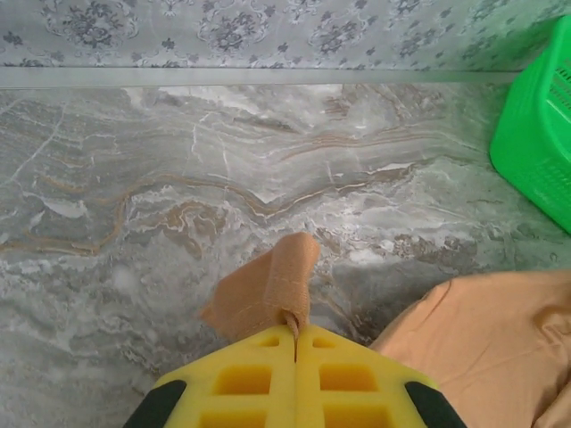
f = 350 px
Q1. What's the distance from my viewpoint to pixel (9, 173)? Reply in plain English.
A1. The depth is 254 mm.

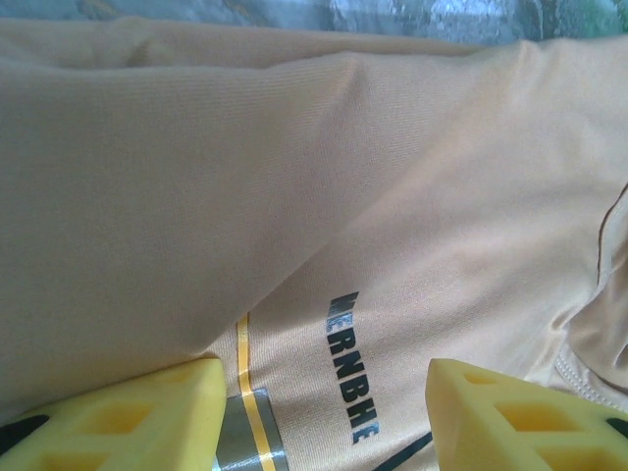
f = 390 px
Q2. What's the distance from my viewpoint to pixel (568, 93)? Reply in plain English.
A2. The depth is 135 mm.

